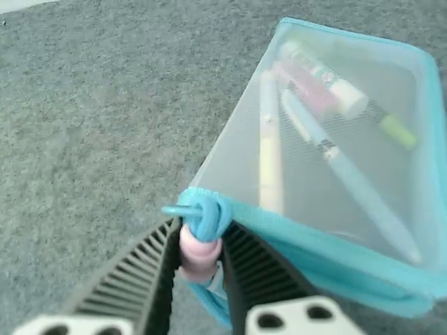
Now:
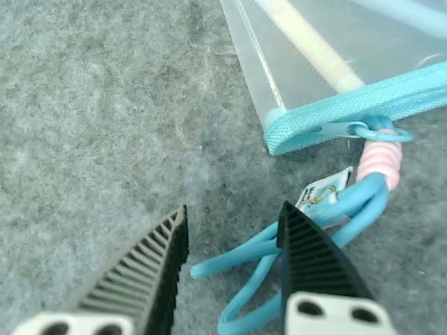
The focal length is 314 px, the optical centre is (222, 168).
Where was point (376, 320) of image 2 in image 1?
on the gripper
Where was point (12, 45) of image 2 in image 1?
[142, 151]
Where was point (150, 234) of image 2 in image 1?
on the gripper
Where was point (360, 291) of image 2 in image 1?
on the gripper
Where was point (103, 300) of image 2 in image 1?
on the gripper
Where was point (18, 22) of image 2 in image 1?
[149, 134]
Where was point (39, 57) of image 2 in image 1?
[162, 164]
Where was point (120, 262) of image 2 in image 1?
on the gripper
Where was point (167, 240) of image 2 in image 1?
on the gripper
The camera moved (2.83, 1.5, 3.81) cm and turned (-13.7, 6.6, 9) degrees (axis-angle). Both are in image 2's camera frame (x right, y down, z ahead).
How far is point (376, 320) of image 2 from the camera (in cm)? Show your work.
Match in image 1: it moves with the camera, so can't triangulate
Estimated depth ~ 7.3 cm
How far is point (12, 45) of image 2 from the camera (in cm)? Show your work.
Match in image 1: (142, 151)
Lens distortion: small
With the camera's turn undone = (142, 151) rotated by (13.7, -6.6, -9) degrees = (90, 88)
Disparity in x = 90 - 12 = 78 px
Pixels from centre = 90 - 222 = -132 px
Depth = (focal length * move right - pixels from centre * move ahead) / disparity = (314 * 2.83 - (-132) * 3.81) / 78 = (888.62 - (-502.92)) / 78 = 1391.54 / 78 = 17.8 cm
